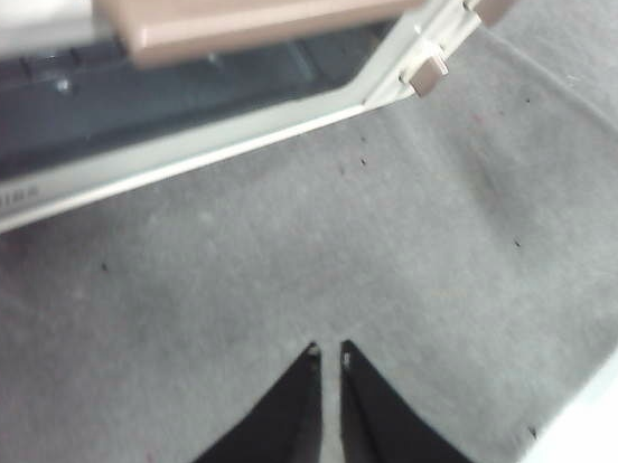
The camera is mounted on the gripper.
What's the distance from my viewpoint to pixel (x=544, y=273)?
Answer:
461 mm, roughly.
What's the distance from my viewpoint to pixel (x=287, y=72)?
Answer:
387 mm, roughly.
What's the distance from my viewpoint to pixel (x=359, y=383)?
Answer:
96 mm, roughly.
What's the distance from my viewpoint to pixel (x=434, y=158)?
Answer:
459 mm, roughly.
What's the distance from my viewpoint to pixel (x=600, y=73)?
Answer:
639 mm, roughly.
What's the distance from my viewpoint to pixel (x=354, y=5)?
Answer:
194 mm, roughly.
